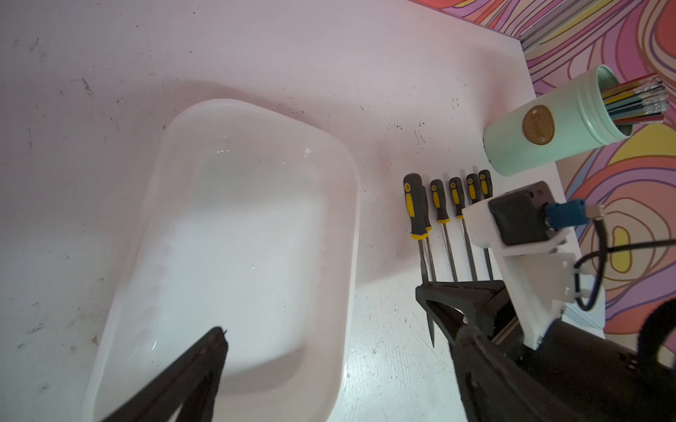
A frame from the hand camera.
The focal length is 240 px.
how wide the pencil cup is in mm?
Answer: Around 96 mm
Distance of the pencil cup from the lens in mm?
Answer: Around 340 mm
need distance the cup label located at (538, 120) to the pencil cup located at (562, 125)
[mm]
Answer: Around 31 mm
